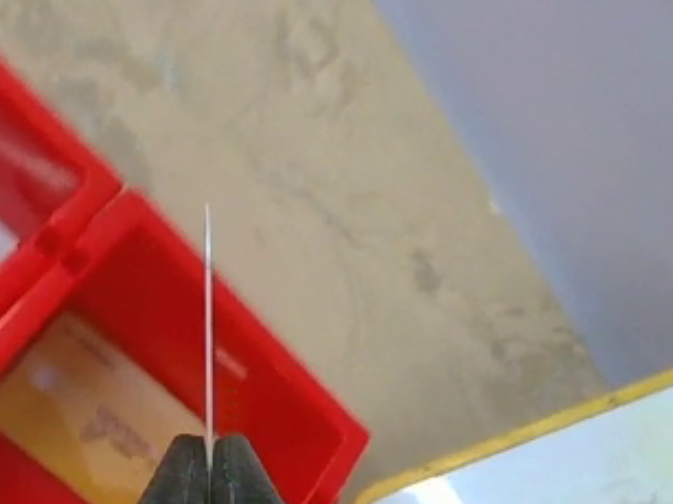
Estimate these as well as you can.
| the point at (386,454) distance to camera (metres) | 0.394 |
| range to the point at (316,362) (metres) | 0.390 |
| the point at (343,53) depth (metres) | 0.457 |
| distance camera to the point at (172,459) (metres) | 0.124 |
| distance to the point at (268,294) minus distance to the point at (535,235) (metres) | -0.101 |
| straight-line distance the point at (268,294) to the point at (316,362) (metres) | 0.038 |
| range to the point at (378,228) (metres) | 0.434 |
